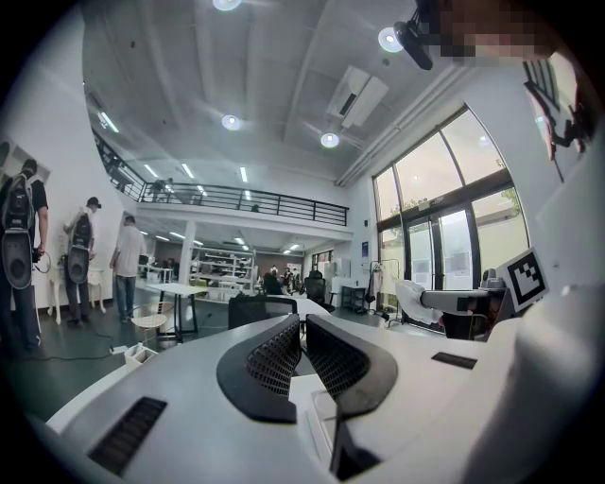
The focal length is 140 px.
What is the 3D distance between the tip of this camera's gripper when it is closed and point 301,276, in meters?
6.25

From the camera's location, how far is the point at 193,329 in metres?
1.83

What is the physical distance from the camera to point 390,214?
3.76 meters

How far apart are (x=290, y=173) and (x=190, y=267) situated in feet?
15.57

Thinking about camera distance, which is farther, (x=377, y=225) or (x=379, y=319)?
(x=377, y=225)

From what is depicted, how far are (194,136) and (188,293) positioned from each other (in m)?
5.71

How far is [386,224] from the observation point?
3815 mm

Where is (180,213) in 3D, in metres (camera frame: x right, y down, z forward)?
(-3.831, -0.967, 3.682)

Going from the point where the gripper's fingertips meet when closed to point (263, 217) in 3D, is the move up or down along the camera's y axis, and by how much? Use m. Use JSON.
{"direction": "up", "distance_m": 0.836}

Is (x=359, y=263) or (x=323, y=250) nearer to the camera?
(x=359, y=263)

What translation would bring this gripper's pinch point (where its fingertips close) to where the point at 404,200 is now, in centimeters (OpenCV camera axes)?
(275.1, -120.4, 316.4)

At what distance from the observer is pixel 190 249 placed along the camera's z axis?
143.59 inches

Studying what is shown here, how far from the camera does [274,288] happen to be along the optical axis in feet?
10.61

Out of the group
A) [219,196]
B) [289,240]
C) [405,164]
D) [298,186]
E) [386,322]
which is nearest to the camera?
[386,322]

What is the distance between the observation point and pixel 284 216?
14.253 feet

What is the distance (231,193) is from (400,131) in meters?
5.39

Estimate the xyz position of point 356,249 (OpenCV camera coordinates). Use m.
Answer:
(1.884, 0.186, 4.662)

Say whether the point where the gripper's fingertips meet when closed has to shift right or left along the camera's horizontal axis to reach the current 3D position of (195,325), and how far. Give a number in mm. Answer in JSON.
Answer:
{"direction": "left", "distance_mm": 1730}

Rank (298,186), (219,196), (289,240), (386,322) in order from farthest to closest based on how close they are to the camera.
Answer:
(289,240) → (298,186) → (219,196) → (386,322)

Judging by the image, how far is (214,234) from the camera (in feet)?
16.52

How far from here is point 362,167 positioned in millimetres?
4284

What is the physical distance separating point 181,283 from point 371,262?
18.240ft

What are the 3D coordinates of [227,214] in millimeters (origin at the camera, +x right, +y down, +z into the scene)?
(-2225, -891, 3986)

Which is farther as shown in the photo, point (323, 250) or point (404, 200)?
point (323, 250)

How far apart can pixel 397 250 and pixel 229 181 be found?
21.602 feet

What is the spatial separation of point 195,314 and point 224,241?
13.581 feet

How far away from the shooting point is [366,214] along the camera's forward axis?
14.275 ft
